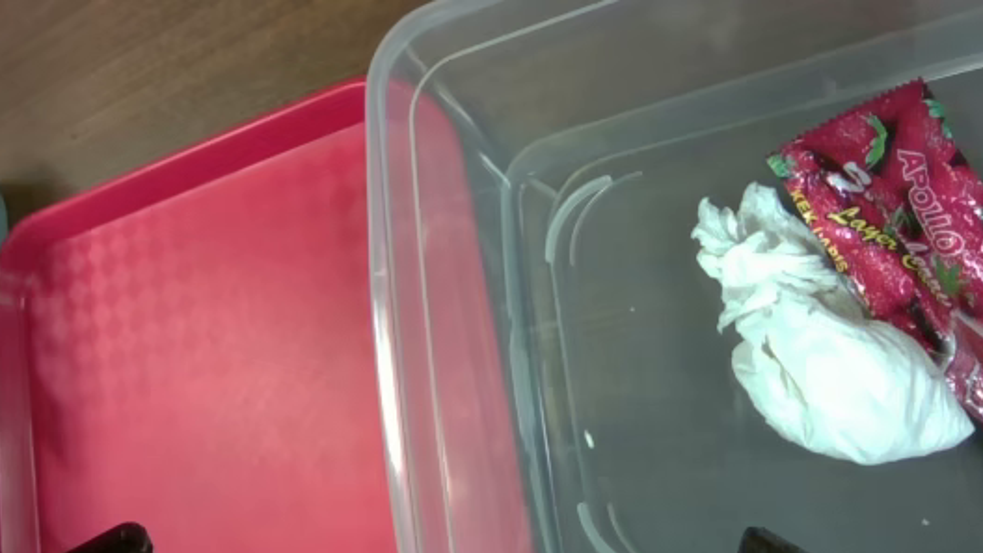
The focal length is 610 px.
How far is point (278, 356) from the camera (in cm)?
27.8
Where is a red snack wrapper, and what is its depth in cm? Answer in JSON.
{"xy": [909, 224], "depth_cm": 17.4}
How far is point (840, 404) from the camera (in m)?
0.16
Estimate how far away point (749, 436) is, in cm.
20.2
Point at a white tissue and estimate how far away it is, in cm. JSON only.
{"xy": [840, 378], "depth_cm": 15.8}
